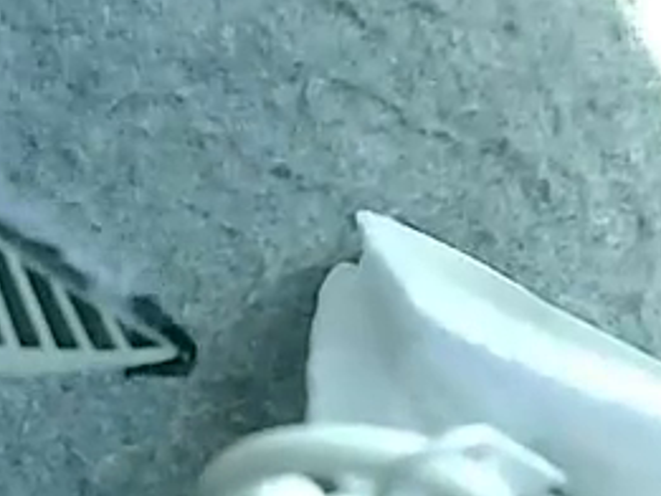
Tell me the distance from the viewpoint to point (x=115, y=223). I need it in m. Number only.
0.280

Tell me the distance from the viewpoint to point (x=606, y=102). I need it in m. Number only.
0.316

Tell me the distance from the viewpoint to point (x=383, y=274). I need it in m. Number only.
0.279

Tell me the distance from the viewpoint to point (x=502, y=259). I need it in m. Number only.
0.301

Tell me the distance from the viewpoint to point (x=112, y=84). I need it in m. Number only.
0.287

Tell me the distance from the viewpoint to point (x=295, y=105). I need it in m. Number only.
0.297

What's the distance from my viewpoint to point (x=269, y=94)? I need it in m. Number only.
0.296

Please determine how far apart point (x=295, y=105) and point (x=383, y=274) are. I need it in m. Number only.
0.051

